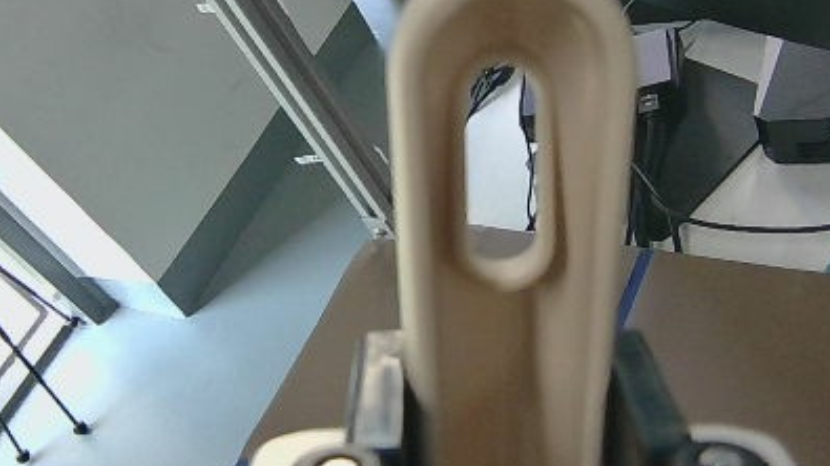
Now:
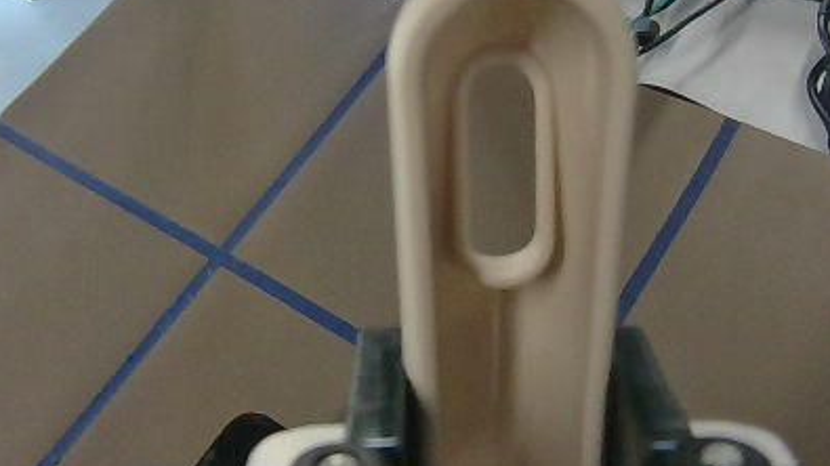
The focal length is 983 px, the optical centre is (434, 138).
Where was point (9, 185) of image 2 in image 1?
out of view
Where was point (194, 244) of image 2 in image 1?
out of view
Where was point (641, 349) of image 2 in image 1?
on the gripper
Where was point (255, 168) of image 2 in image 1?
hidden
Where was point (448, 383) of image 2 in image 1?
moved
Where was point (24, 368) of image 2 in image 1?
out of view
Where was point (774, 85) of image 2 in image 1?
out of view
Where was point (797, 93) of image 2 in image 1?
out of view
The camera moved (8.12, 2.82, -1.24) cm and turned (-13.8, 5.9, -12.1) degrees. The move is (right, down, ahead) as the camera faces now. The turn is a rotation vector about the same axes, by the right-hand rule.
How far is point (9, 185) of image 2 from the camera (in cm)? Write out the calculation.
Same point in image 1: out of view, so can't triangulate
Estimated depth ≈ 69.2 cm
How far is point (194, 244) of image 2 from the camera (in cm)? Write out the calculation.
Same point in image 1: out of view, so can't triangulate
Estimated depth ≈ 63.4 cm
